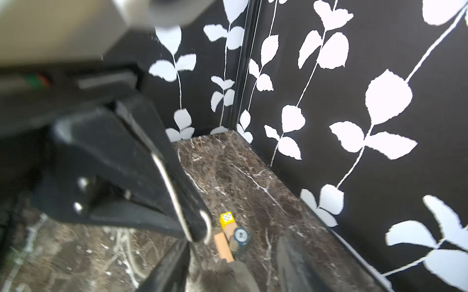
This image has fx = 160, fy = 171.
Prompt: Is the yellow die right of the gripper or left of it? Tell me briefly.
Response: Looks like left.

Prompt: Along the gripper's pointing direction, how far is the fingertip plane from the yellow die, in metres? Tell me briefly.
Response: Around 0.252 meters to go.

